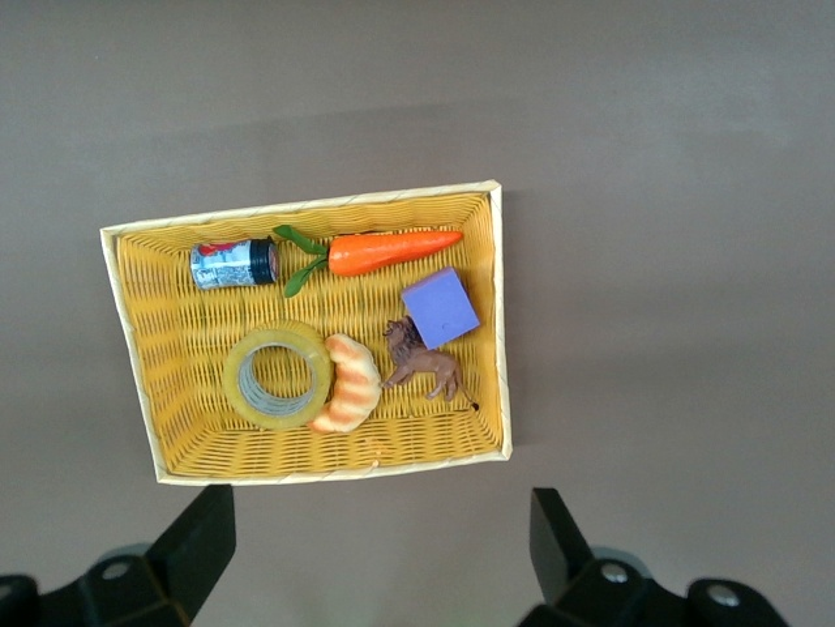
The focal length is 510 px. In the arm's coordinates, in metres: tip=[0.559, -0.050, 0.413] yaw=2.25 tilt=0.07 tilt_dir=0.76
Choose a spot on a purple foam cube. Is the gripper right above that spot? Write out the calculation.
Purple foam cube: at (441, 307)
Spot straight below the gripper: (404, 310)
Gap right in the image: about 0.037 m
Gap up in the image: about 0.004 m
Image right, in the arm's axes = (cos(yaw), sin(yaw)) = (cos(2.25), sin(2.25)) = (-0.628, 0.778)
Image up, in the arm's axes = (-sin(yaw), cos(yaw)) = (-0.778, -0.628)
Move = gap right * image right + gap up * image up = 0.037 * (-0.628, 0.778) + 0.004 * (-0.778, -0.628) = (-0.026, 0.026) m
Goal = tip + move = (0.559, -0.050) + (-0.026, 0.026) = (0.533, -0.024) m
Distance to move = sqrt((-0.026)^2 + 0.026^2) = 0.037 m
Lined up (within 0.02 m)? 0.037 >= 0.02, so no
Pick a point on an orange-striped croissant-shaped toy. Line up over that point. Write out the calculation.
Orange-striped croissant-shaped toy: at (347, 383)
Spot straight below the gripper: (404, 310)
Gap right in the image: about -0.064 m
Gap up in the image: about -0.084 m
Image right, in the arm's axes = (cos(yaw), sin(yaw)) = (cos(2.25), sin(2.25)) = (-0.628, 0.778)
Image up, in the arm's axes = (-sin(yaw), cos(yaw)) = (-0.778, -0.628)
Move = gap right * image right + gap up * image up = -0.064 * (-0.628, 0.778) + (-0.084) * (-0.778, -0.628) = (0.106, 0.003) m
Goal = tip + move = (0.559, -0.050) + (0.106, 0.003) = (0.665, -0.047) m
Distance to move = sqrt(0.106^2 + 0.003^2) = 0.106 m
Lined up to begin with (within 0.02 m)? 0.106 >= 0.02, so no
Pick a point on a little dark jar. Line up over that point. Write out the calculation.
Little dark jar: at (235, 263)
Spot straight below the gripper: (404, 310)
Gap right in the image: about -0.170 m
Gap up in the image: about 0.049 m
Image right, in the arm's axes = (cos(yaw), sin(yaw)) = (cos(2.25), sin(2.25)) = (-0.628, 0.778)
Image up, in the arm's axes = (-sin(yaw), cos(yaw)) = (-0.778, -0.628)
Move = gap right * image right + gap up * image up = -0.170 * (-0.628, 0.778) + 0.049 * (-0.778, -0.628) = (0.069, -0.163) m
Goal = tip + move = (0.559, -0.050) + (0.069, -0.163) = (0.628, -0.213) m
Distance to move = sqrt(0.069^2 + (-0.163)^2) = 0.177 m
Lined up to begin with (within 0.02 m)? 0.177 >= 0.02, so no
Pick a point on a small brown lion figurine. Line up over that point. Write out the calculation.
Small brown lion figurine: at (424, 365)
Spot straight below the gripper: (404, 310)
Gap right in the image: about 0.020 m
Gap up in the image: about -0.064 m
Image right, in the arm's axes = (cos(yaw), sin(yaw)) = (cos(2.25), sin(2.25)) = (-0.628, 0.778)
Image up, in the arm's axes = (-sin(yaw), cos(yaw)) = (-0.778, -0.628)
Move = gap right * image right + gap up * image up = 0.020 * (-0.628, 0.778) + (-0.064) * (-0.778, -0.628) = (0.037, 0.056) m
Goal = tip + move = (0.559, -0.050) + (0.037, 0.056) = (0.596, 0.006) m
Distance to move = sqrt(0.037^2 + 0.056^2) = 0.067 m
Lined up to begin with (within 0.02 m)? 0.067 >= 0.02, so no
